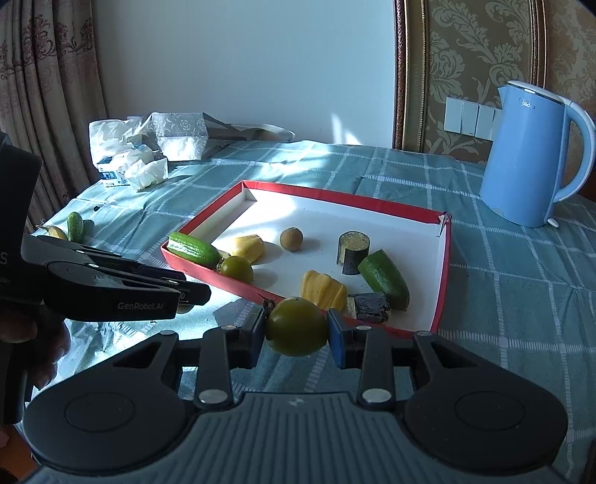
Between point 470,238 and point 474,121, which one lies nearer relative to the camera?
point 470,238

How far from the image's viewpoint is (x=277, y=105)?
79.0 centimetres

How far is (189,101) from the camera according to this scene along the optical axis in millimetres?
870

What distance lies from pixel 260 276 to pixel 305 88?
653 mm

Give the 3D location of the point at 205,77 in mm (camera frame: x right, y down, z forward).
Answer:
(-308, -586, 795)

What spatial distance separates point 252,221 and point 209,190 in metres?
0.158

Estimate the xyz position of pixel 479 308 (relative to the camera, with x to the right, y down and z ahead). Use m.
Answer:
(0.197, 0.065, 0.247)

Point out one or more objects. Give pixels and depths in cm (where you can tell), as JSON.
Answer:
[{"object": "green tomato", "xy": [296, 326], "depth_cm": 12.4}, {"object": "grey bag", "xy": [180, 133], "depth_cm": 60.7}, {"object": "banana", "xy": [57, 232]}]

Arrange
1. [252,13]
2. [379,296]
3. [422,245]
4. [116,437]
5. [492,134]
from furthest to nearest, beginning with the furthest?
[252,13] → [492,134] → [422,245] → [379,296] → [116,437]

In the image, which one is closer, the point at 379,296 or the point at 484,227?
the point at 379,296

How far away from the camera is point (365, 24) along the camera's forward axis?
0.532 m

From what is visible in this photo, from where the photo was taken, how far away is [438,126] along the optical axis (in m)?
0.590

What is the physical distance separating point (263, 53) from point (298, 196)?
593mm

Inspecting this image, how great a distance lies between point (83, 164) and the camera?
0.908 m

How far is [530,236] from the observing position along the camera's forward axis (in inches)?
13.01

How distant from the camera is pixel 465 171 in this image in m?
0.503

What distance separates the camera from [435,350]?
76 millimetres

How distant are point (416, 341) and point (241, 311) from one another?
220 mm
